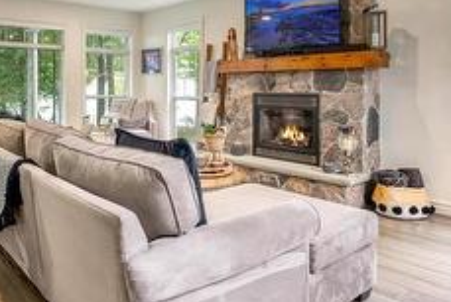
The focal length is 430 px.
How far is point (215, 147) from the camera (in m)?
3.873
